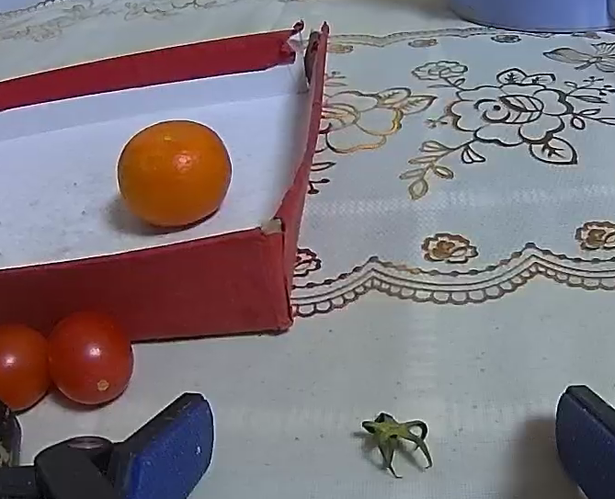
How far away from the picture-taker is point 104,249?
255mm

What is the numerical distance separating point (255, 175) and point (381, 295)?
9.7cm

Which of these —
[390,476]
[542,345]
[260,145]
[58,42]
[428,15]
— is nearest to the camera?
[390,476]

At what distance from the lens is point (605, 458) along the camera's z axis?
0.104 metres

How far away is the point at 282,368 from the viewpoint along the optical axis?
18.8 centimetres

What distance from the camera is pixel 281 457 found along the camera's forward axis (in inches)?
6.38

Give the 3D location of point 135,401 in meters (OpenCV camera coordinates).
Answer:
(-0.049, 0.042, 0.186)

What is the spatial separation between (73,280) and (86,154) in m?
0.156

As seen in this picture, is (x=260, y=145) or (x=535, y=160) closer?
(x=535, y=160)

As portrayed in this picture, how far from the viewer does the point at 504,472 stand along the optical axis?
146 mm

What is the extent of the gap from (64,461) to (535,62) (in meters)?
0.338

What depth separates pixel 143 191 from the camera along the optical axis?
244 millimetres

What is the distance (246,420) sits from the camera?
0.571 ft

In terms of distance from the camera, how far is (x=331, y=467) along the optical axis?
15.7 cm

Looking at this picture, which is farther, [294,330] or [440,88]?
[440,88]

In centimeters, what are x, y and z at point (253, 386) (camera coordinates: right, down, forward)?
(-1.5, 3.7, 18.4)

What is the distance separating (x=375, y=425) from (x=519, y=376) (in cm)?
4.1

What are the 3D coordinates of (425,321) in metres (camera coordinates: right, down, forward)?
(0.034, 0.021, 0.195)

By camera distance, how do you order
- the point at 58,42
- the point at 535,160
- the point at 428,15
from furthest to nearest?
the point at 58,42, the point at 428,15, the point at 535,160

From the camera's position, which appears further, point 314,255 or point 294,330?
point 314,255

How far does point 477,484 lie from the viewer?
5.69 inches

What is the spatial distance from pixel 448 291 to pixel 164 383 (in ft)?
0.291

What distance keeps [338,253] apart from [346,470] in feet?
0.300
